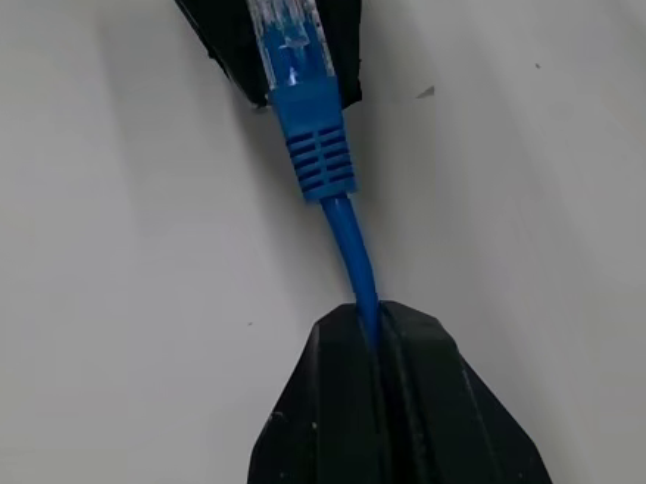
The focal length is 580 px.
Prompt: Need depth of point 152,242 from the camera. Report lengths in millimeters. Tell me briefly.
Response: Somewhere near 159 millimetres.

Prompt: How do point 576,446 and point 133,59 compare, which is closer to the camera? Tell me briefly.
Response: Point 576,446 is the nearer one.

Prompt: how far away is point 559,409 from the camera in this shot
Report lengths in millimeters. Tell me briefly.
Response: The depth is 144 millimetres.

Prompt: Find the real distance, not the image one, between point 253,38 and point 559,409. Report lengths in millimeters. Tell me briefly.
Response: Straight line: 114 millimetres.

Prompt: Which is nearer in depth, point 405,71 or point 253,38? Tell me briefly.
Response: It looks like point 253,38 is nearer.

